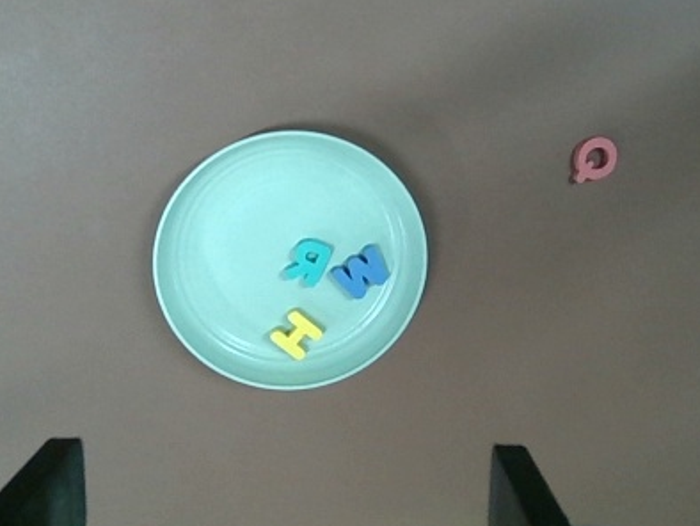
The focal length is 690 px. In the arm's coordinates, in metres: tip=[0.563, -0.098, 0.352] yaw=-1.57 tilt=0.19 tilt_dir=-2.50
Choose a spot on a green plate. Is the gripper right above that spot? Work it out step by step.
Green plate: at (278, 189)
Going straight down, the gripper lands at: (263, 192)
Gap right in the picture ≈ 0.011 m
Gap up in the picture ≈ 0.002 m
Picture right, in the arm's axes = (cos(yaw), sin(yaw)) = (cos(-1.57), sin(-1.57)) = (0.001, -1.000)
Picture up, in the arm's axes = (-sin(yaw), cos(yaw)) = (1.000, 0.001)
Move = gap right × picture right + gap up × picture up = 0.011 × (0.001, -1.000) + 0.002 × (1.000, 0.001) = (0.002, -0.011) m
Target = tip + move = (0.563, -0.098) + (0.002, -0.011) = (0.565, -0.109) m
Length of the move = √(0.002² + (-0.011)²) = 0.011 m
Lined up (within 0.02 m)? 0.011 < 0.02, so yes
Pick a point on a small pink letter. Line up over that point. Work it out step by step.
Small pink letter: at (594, 159)
Going straight down, the gripper lands at: (263, 192)
Gap right in the picture ≈ 0.256 m
Gap up in the picture ≈ 0.015 m
Picture right, in the arm's axes = (cos(yaw), sin(yaw)) = (cos(-1.57), sin(-1.57)) = (0.001, -1.000)
Picture up, in the arm's axes = (-sin(yaw), cos(yaw)) = (1.000, 0.001)
Move = gap right × picture right + gap up × picture up = 0.256 × (0.001, -1.000) + 0.015 × (1.000, 0.001) = (0.015, -0.256) m
Target = tip + move = (0.563, -0.098) + (0.015, -0.256) = (0.578, -0.354) m
Length of the move = √(0.015² + (-0.256)²) = 0.256 m
Lined up before moving (within 0.02 m)? 0.256 ≥ 0.02, so no
